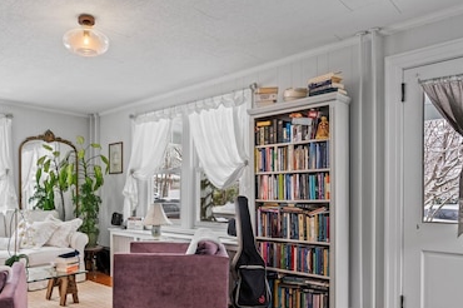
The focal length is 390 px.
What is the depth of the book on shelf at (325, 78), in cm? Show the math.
Endpoints: (308, 80), (342, 77)
Real size ~ 28.2 cm
Apparent size = sqrt((342 - 308)**2 + (80 - 77)**2) = 34 px
Depth = focal length * real size / apparent size = 390 * 28.2 / 34 = 323.5 cm
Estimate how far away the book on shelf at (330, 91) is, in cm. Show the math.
Endpoints: (309, 92), (345, 90)
Real size ~ 30.4 cm
Apparent size = sqrt((345 - 309)**2 + (92 - 90)**2) = 36 px
Depth = focal length * real size / apparent size = 390 * 30.4 / 36 = 329.3 cm
